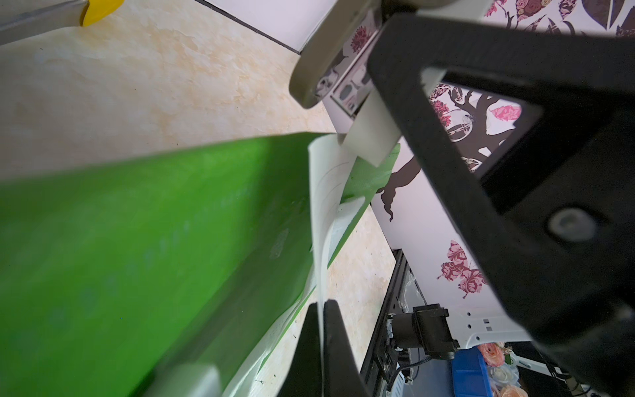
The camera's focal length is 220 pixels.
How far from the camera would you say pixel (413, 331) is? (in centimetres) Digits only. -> 46.7
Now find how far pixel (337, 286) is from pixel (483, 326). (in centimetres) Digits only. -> 25.5
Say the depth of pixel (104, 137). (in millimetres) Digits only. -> 224
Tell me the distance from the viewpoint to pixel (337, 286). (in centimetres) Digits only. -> 43.7
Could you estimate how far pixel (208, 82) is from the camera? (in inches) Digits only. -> 14.4
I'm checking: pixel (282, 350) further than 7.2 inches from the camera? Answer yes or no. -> yes
